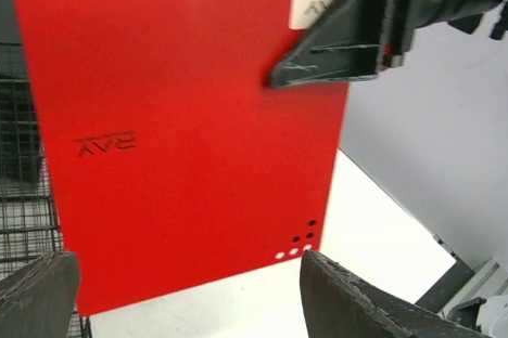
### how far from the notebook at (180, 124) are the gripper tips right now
Something like 19 centimeters.

